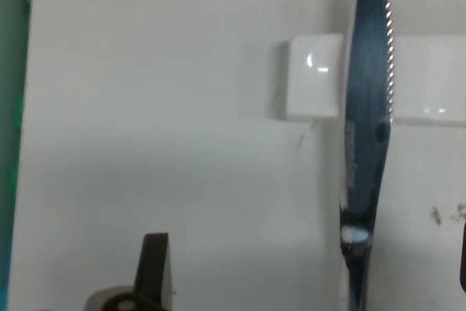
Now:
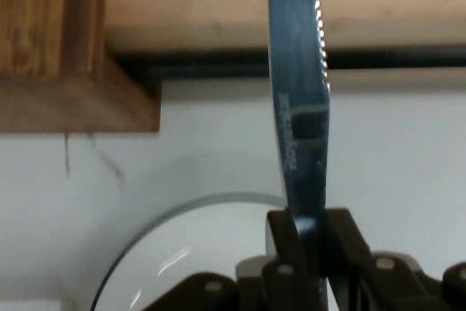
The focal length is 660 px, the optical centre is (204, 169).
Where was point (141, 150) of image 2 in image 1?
out of view
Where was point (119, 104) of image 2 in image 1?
out of view
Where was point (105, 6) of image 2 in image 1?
out of view
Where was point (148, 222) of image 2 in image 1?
out of view
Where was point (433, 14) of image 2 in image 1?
out of view
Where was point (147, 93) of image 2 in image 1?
out of view
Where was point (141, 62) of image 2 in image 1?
out of view
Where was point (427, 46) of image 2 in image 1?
out of view
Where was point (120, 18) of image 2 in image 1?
out of view
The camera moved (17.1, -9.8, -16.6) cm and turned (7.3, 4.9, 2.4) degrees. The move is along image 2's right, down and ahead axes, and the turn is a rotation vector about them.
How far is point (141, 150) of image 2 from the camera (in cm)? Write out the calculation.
Same point in image 1: out of view, so can't triangulate
Depth ≈ 43.7 cm
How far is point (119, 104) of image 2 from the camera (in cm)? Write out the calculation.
Same point in image 1: out of view, so can't triangulate
Depth ≈ 35.8 cm
